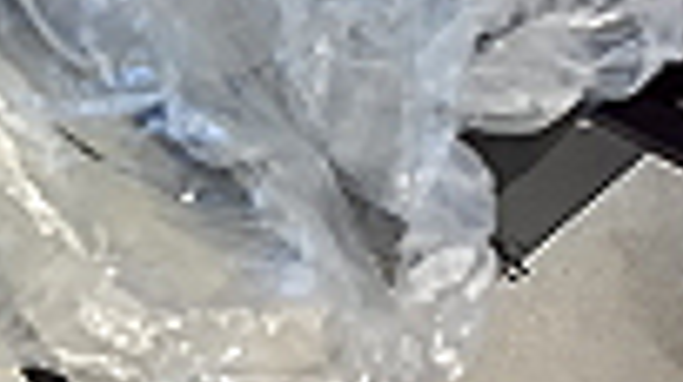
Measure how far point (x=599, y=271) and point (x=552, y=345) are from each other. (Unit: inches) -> 7.0 inches or so.
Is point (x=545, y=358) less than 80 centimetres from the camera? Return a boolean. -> false
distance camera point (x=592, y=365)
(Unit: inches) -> It's about 54.3 inches away.
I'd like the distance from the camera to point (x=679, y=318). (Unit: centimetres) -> Roughly 140.9 centimetres from the viewpoint.
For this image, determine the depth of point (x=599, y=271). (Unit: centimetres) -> 124.1 centimetres.
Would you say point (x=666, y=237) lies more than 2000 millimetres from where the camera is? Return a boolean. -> false
